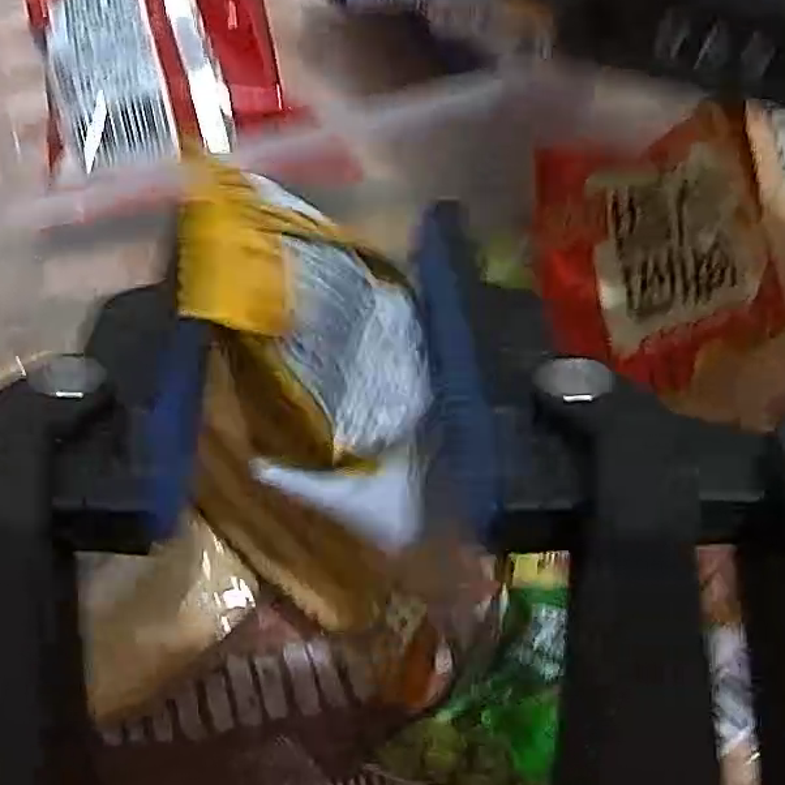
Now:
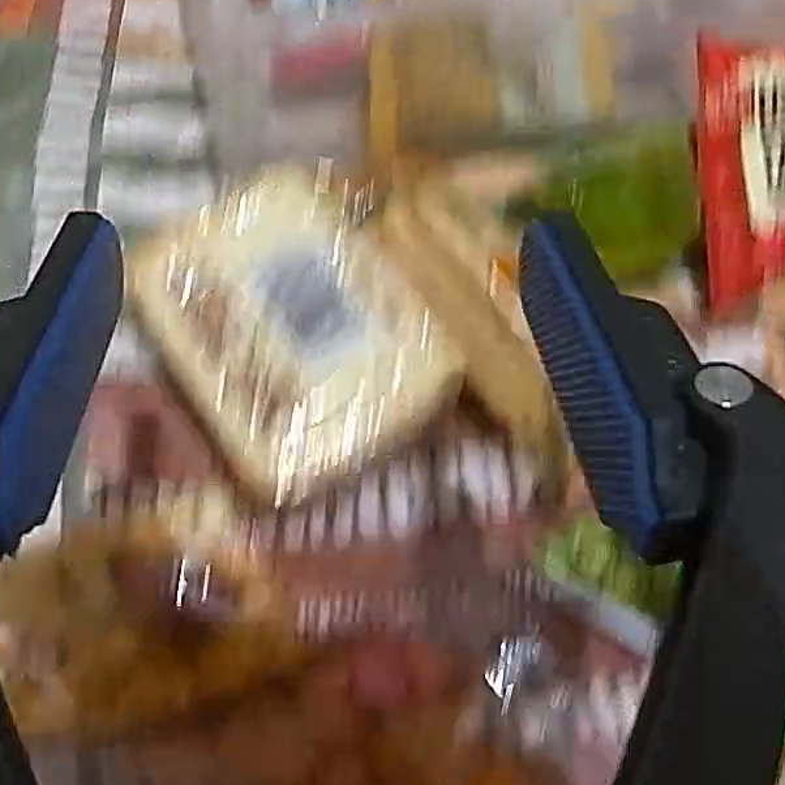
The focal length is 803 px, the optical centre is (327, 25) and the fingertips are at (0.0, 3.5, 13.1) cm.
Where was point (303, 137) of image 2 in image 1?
[81, 294]
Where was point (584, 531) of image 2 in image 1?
[429, 738]
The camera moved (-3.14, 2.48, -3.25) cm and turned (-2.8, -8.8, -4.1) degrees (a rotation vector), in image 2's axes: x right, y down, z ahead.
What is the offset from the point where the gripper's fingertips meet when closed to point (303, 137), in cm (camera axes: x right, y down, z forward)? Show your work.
Match in image 1: (81, 294)
Lens distortion: too large to triangulate
Depth by eye ≈ 21.4 cm
Right of the camera = (x - centre x) · depth / focal length = (303 - 327) · 21.4 / 803 = -0.6 cm
Down from the camera = (y - centre y) · depth / focal length = (137 - 25) · 21.4 / 803 = 3.0 cm
From the fingertips = (right, down, depth) - fingertips = (-0.6, 3.0, 21.4) - (0.0, 3.5, 13.1) = (-0.6, -0.5, 8.3) cm
If I closed now, would that point be between the fingertips? no
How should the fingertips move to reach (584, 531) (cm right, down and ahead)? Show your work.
Match in image 1: (429, 738)
Lens distortion: too large to triangulate
Depth by eye ≈ 15.5 cm
Right of the camera ≈ 6.1 cm
Down from the camera ≈ 12.0 cm
From the fingertips = (right, down, depth) - fingertips = (6.1, 12.0, 15.5) - (0.0, 3.5, 13.1) = (6.1, 8.5, 2.4) cm
If I closed now, would that point be between the fingertips? no
